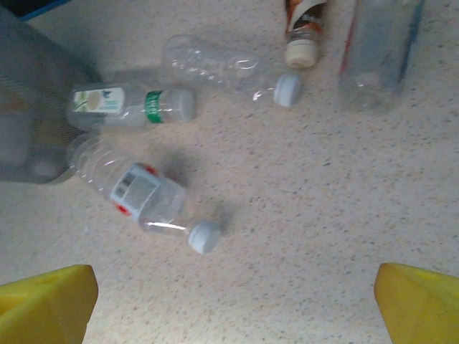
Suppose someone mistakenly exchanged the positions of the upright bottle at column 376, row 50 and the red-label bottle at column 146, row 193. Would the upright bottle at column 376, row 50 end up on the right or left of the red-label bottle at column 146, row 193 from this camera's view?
left
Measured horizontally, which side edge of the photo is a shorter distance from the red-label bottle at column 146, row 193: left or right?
left
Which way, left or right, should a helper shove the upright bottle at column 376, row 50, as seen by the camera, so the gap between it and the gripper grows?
right
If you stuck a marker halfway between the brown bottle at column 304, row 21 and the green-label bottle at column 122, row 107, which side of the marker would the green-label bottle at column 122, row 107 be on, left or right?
left
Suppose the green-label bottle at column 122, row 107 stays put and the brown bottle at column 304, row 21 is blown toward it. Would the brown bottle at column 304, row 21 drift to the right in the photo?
no
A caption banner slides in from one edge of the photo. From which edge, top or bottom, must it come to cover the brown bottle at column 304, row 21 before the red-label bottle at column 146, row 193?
top
